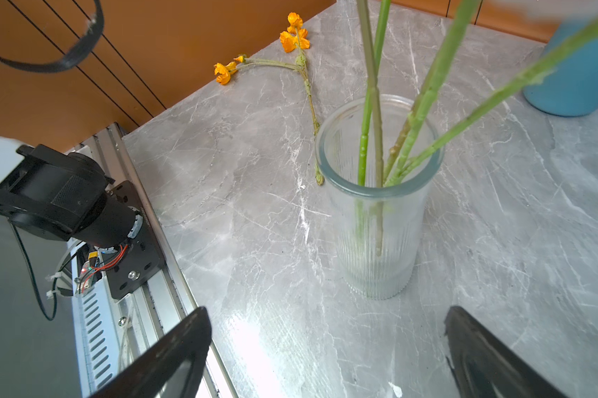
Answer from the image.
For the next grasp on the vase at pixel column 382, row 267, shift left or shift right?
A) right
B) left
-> A
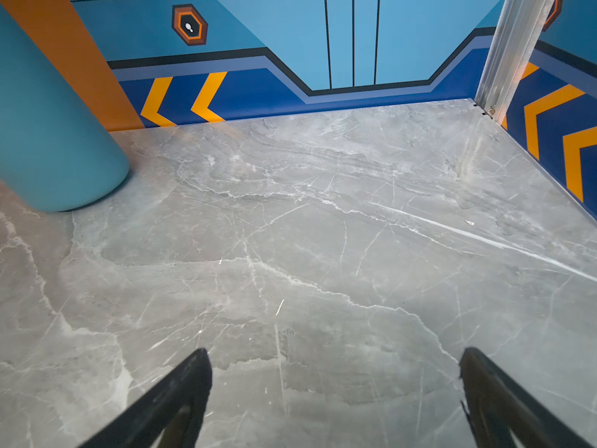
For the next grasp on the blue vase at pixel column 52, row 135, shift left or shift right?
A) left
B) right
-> A
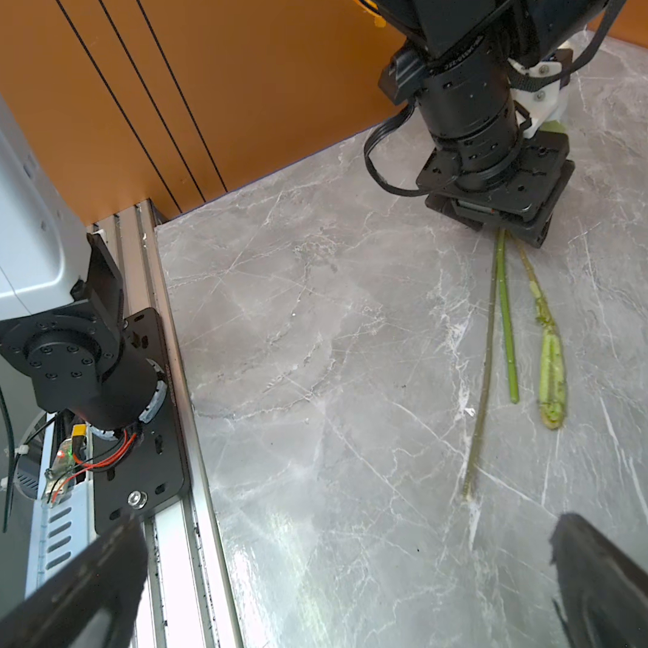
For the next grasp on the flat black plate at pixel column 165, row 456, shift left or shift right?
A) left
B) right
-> A
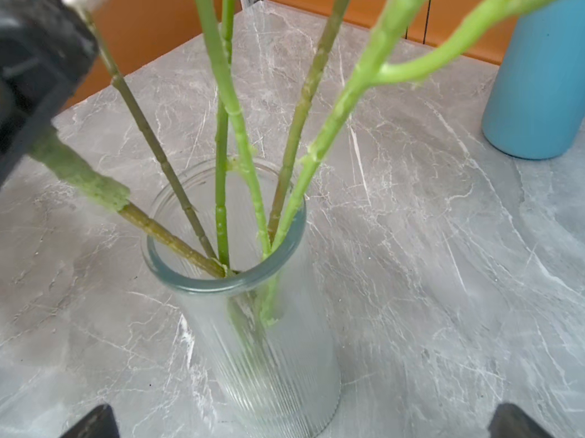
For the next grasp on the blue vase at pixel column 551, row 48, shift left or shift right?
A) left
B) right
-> B
